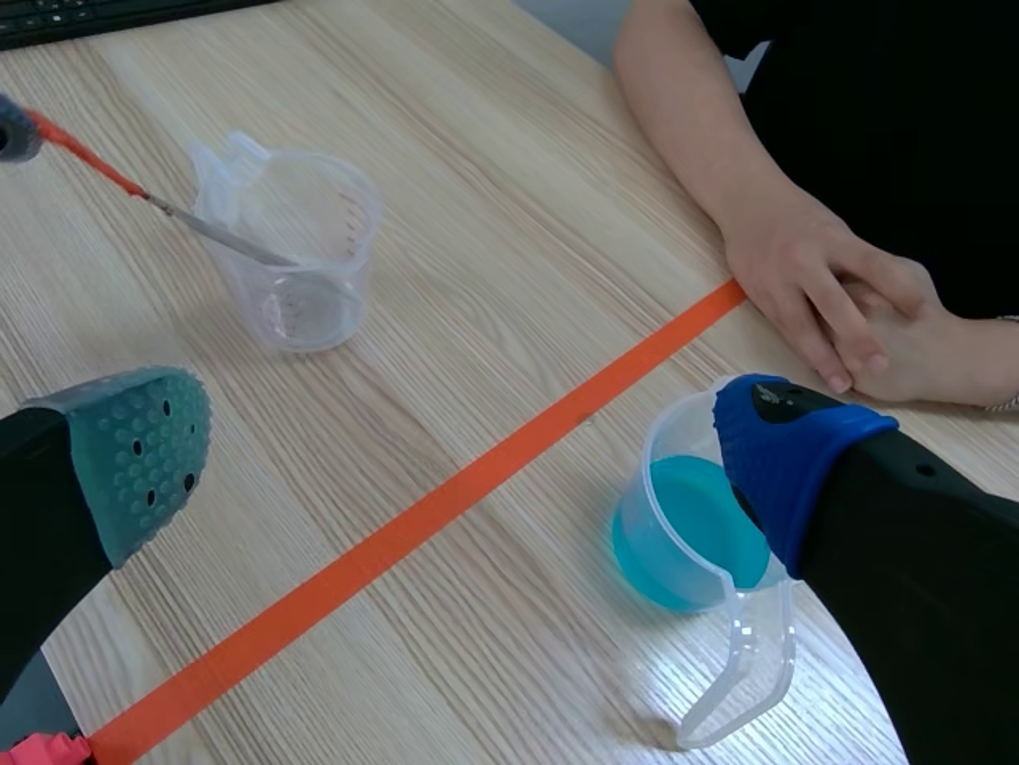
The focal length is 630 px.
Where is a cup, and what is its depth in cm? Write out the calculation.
Pixel: (306, 206)
Endpoints: (263, 341), (292, 151)
Size in the image = sqrt((292 - 263)**2 + (341 - 151)**2) = 192 px
True size ~ 10.8 cm
Distance from the camera = focal length * true size / size in the image = 630 * 10.8 / 192 = 35.4 cm
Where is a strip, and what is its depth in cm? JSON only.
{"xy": [139, 729], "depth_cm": 25.9}
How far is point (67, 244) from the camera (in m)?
0.393
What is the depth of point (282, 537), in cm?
31.3
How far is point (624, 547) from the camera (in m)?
0.310
